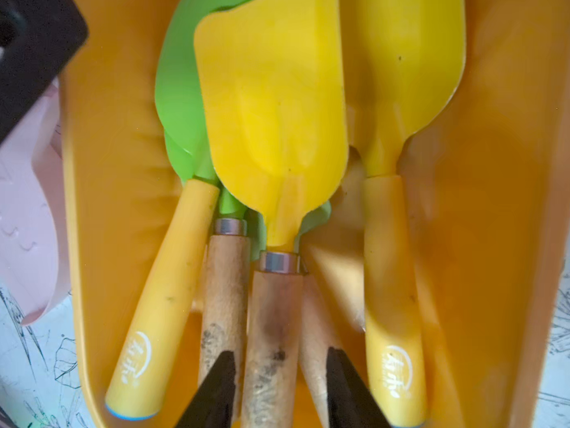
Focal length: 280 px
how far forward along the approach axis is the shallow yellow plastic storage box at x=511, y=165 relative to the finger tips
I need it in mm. 18 millimeters.
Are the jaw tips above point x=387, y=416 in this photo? Yes.
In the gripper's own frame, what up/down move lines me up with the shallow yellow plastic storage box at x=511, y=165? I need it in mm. 62 millimeters up.
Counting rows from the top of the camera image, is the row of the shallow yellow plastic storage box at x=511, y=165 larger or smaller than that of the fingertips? Smaller.
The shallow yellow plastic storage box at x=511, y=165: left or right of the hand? Right.
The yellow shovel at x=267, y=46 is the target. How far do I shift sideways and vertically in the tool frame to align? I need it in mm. 6 millimeters left; 92 millimeters up.
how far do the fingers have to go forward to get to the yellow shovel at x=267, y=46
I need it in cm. 5.4 centimeters.
